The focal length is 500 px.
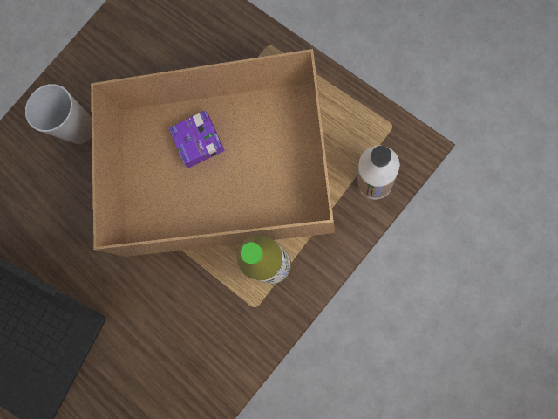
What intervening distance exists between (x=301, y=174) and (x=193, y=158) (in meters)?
0.20

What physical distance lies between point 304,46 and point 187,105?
259mm

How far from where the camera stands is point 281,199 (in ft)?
3.02

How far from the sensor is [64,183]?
0.99 meters

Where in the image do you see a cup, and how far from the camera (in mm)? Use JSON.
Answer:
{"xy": [55, 112], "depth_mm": 970}

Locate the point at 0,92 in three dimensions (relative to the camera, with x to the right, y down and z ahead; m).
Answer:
(-1.190, -0.501, 2.115)

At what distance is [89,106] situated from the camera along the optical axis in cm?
101.4

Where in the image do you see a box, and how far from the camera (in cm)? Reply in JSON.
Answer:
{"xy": [196, 139], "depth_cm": 93.4}

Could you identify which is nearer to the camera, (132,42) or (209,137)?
(209,137)

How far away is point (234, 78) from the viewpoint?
35.92 inches

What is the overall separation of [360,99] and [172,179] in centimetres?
39.2

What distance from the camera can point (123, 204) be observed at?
95.2 centimetres

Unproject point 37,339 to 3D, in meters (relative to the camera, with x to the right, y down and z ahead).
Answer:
(-0.450, 0.241, 0.921)

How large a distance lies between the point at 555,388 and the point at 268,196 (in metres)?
1.30

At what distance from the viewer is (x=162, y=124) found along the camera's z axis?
98.1cm

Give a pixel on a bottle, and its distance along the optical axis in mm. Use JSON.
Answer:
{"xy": [263, 259], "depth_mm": 720}

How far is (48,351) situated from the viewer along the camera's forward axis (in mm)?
914

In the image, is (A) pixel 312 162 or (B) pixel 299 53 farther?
(A) pixel 312 162

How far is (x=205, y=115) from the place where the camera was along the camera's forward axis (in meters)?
0.94

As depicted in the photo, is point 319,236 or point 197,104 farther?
point 197,104
